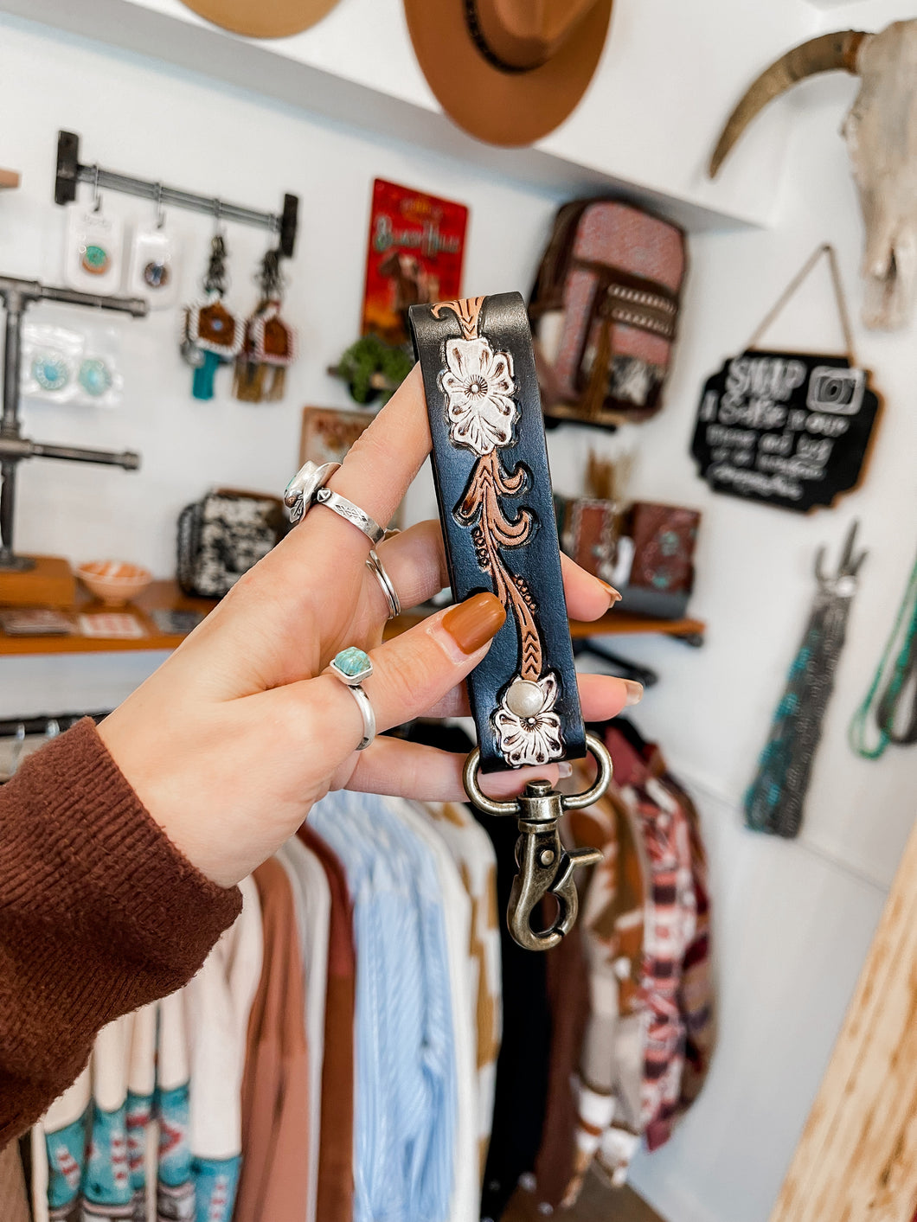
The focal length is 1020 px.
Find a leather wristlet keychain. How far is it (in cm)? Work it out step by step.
Pixel: (512, 572)
Edge pixels: (469, 298), (556, 943)
Apparent span = √((556 − 469)² + (943 − 298)²) = 651 px
Actual span ≈ 19.5 cm
Distance from the camera = focal length × actual span ÷ apparent span = 1020 × 19.5 ÷ 651 = 30.6 cm
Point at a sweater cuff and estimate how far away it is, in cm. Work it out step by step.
Pixel: (124, 852)
Edge pixels: (43, 747), (204, 955)
Apparent span = √((204 − 43)² + (955 − 747)²) = 263 px
Actual span ≈ 6.7 cm
Distance from the camera = focal length × actual span ÷ apparent span = 1020 × 6.7 ÷ 263 = 26.0 cm
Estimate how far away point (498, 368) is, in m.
0.298
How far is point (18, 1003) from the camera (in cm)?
25.3
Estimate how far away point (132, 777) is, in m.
0.261
